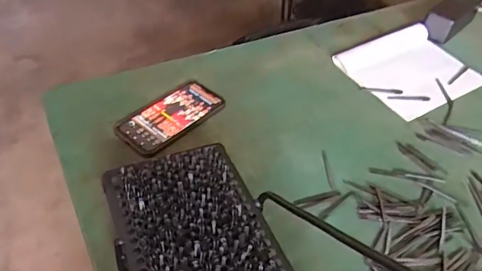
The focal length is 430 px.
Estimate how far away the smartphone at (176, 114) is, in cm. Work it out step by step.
Edge pixels: (127, 144), (211, 90)
Real size parallel to the image plane ≈ 14.6 cm
Size in pixels = √((211 − 127)² + (144 − 90)²) = 100 px
Distance = focal length × real size / size in pixels = 430 × 14.6 / 100 = 62.8 cm
